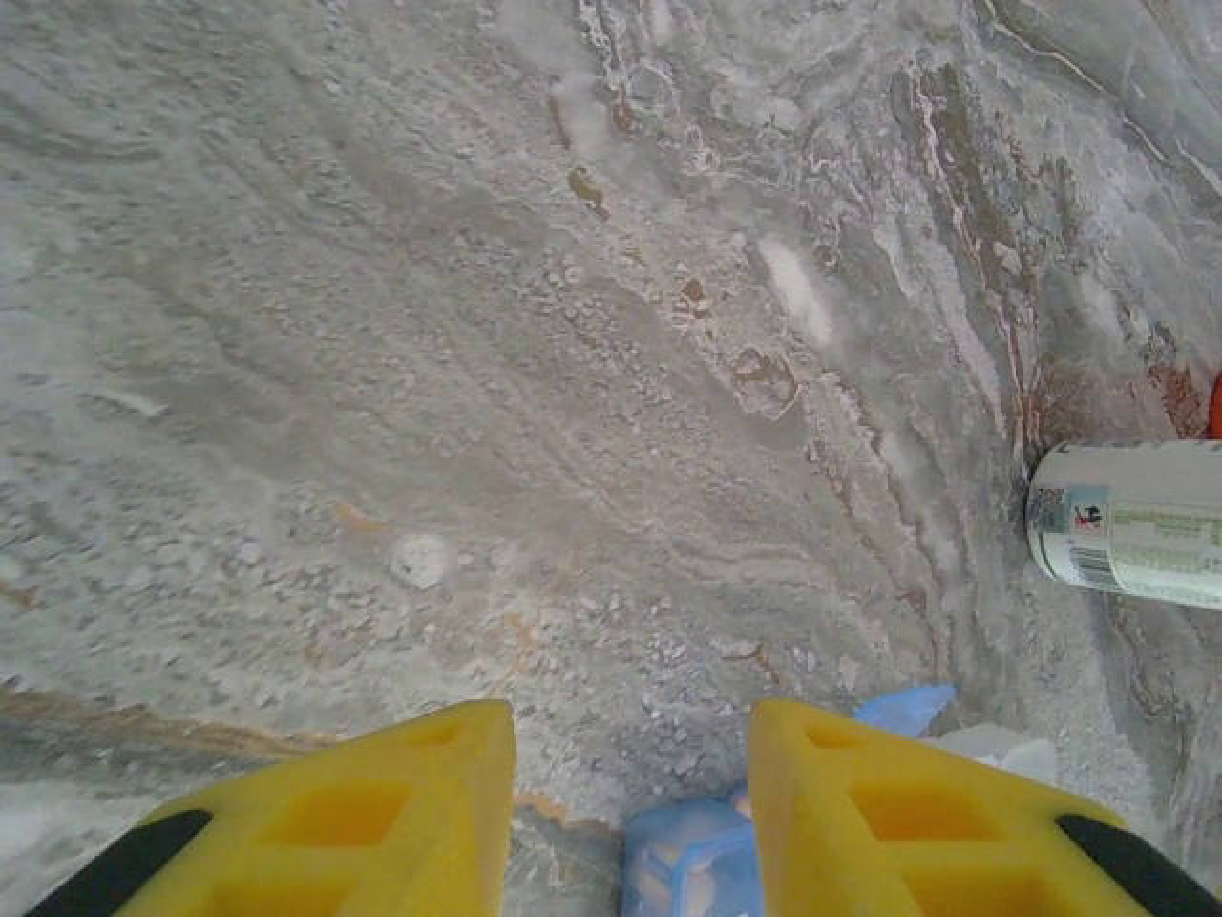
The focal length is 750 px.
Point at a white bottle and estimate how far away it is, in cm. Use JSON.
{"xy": [1121, 516], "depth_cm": 22.4}
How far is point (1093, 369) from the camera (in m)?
0.27
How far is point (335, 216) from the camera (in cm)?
13.0
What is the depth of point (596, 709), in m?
0.16
